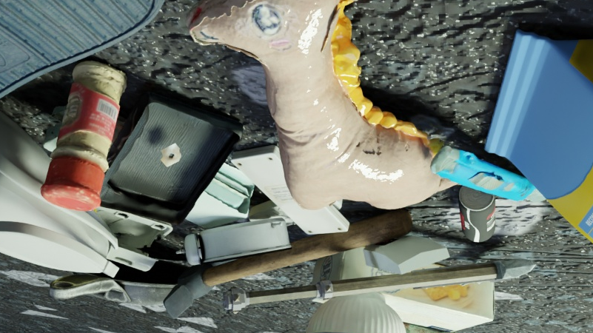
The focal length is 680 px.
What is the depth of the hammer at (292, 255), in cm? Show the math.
Opposite edges: (164, 299), (408, 212)
Physical span parallel to the image plane ≈ 29.2 cm
Span in the image = √((408 − 164)² + (299 − 212)²) = 259 px
Depth = focal length × physical span / span in the image = 680 × 29.2 / 259 = 76.7 cm
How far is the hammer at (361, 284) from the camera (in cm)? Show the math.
Opposite edges: (224, 302), (534, 266)
Physical span parallel to the image plane ≈ 32.1 cm
Span in the image = √((534 − 224)² + (302 − 266)²) = 312 px
Depth = focal length × physical span / span in the image = 680 × 32.1 / 312 = 70.0 cm
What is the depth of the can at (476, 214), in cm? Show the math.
Opposite edges: (476, 190), (476, 242)
Physical span parallel to the image plane ≈ 4.8 cm
Span in the image = 242 − 190 = 52 px
Depth = focal length × physical span / span in the image = 680 × 4.8 / 52 = 62.8 cm
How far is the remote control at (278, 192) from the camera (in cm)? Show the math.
Opposite edges: (246, 150), (341, 232)
Physical span parallel to the image plane ≈ 11.9 cm
Span in the image = √((341 − 246)² + (232 − 150)²) = 125 px
Depth = focal length × physical span / span in the image = 680 × 11.9 / 125 = 64.7 cm
